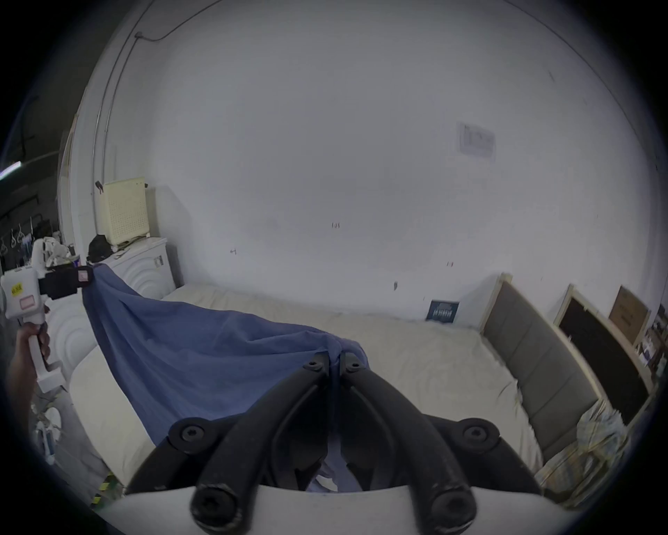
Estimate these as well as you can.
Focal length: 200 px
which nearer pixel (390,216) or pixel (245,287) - Pixel (390,216)
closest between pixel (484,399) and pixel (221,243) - Pixel (484,399)
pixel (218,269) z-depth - 48 inches
